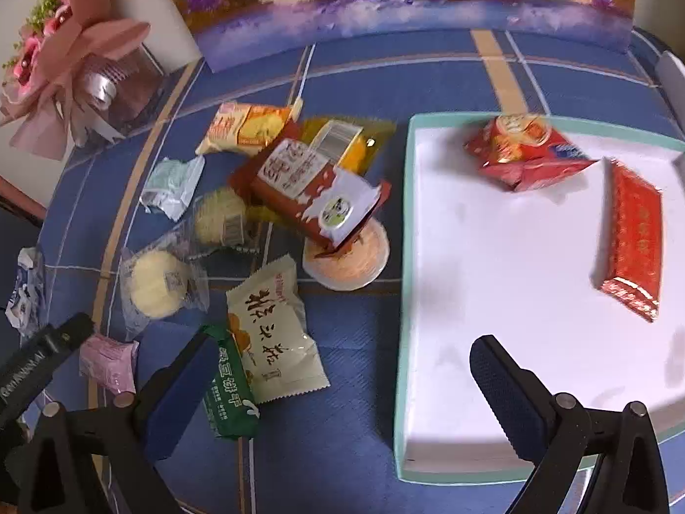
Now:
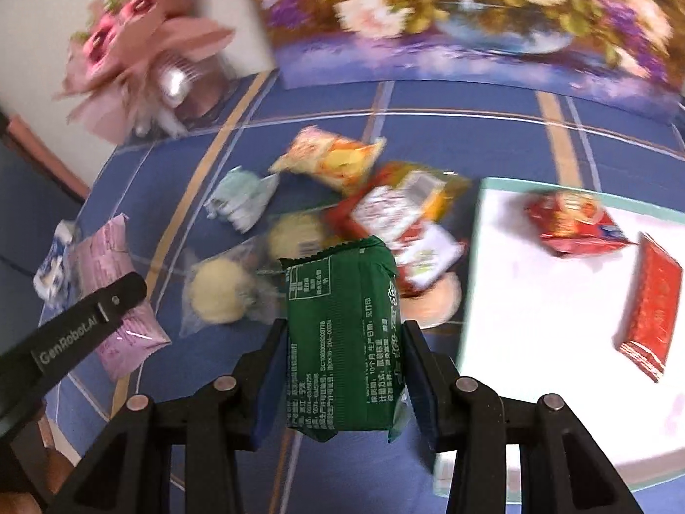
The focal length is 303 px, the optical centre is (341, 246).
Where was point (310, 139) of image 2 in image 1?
[227, 113]
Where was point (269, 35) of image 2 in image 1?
[189, 23]
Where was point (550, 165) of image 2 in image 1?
[491, 98]
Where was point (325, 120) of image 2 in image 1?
[250, 95]
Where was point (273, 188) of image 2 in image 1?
[200, 170]
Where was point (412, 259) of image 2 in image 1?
[321, 210]
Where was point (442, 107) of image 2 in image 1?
[368, 60]
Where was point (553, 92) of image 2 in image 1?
[490, 29]
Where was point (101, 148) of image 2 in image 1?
[52, 169]
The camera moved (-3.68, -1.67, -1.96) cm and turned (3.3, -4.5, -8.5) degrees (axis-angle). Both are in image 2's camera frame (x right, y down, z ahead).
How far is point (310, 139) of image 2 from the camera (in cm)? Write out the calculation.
Same point in image 1: (227, 113)
Lens distortion: too large to triangulate
Depth by eye ≈ 28.2 cm
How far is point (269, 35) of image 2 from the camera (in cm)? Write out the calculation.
Same point in image 1: (189, 23)
Lens distortion: too large to triangulate
Depth by eye ≈ 33.6 cm
